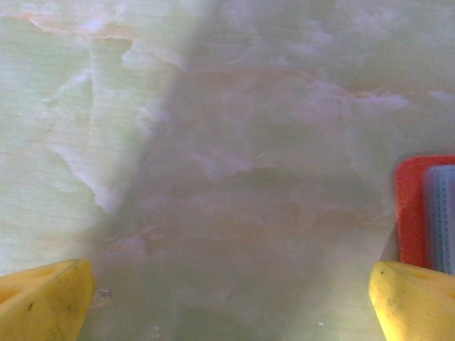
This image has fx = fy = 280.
hand lined up w/ the holder at 419,209 to within 3 cm? Answer yes or no.

no

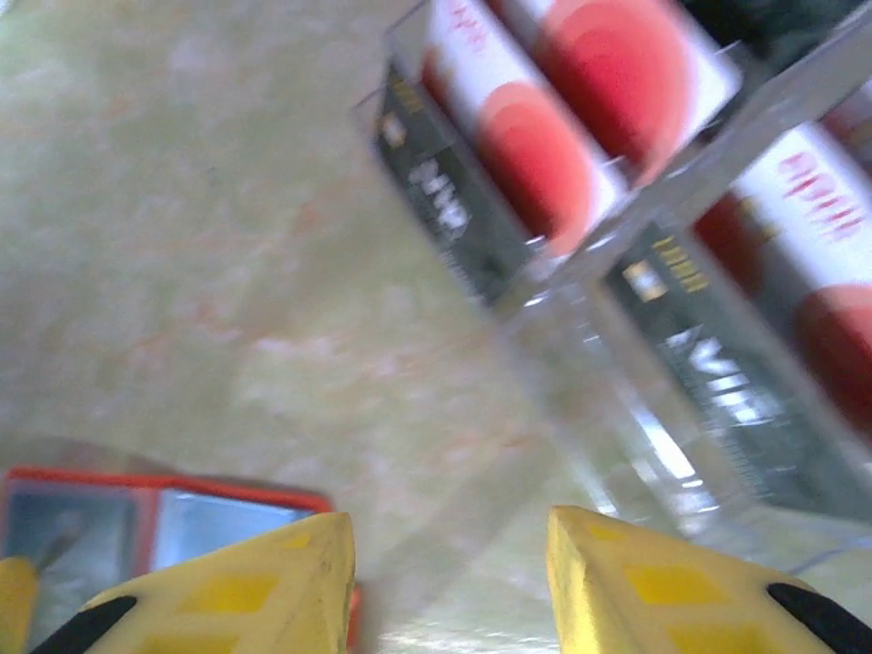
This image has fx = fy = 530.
hand lined up w/ the credit cards at 545,150 to within 3.7 cm? Answer yes or no.

no

